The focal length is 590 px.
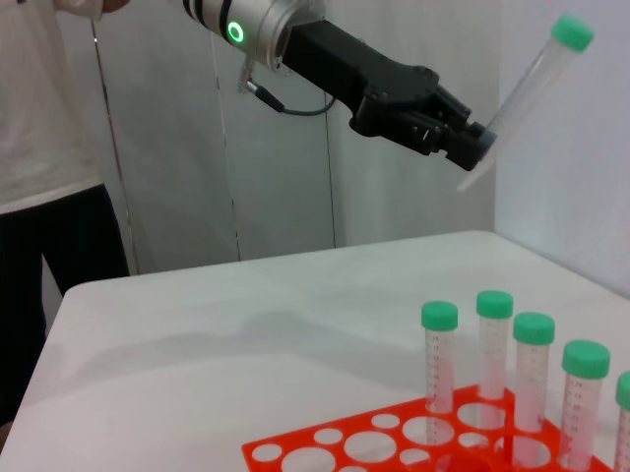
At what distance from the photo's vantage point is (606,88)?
64.5cm

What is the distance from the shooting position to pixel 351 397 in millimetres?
497

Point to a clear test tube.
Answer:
[527, 90]

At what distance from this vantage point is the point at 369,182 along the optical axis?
62.80 inches

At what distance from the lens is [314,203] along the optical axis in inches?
79.94

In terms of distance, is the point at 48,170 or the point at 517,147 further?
the point at 48,170

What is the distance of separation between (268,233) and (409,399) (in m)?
1.622

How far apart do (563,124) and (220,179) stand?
1.460 meters

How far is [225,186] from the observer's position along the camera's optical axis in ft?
6.715

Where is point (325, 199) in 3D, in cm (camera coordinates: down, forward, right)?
(-13.1, 202.1, 1.2)

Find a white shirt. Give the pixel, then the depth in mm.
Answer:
(39, 118), 1110 mm

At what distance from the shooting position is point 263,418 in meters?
0.475

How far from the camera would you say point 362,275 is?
76.2 cm

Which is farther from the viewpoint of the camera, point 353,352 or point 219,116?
point 219,116

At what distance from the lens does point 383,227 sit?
1.540 meters

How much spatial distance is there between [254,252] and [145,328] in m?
1.482

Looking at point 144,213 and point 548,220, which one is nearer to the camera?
point 548,220

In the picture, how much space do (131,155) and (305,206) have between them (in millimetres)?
621

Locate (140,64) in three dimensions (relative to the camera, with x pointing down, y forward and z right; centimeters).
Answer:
(-56.5, 195.6, -59.0)
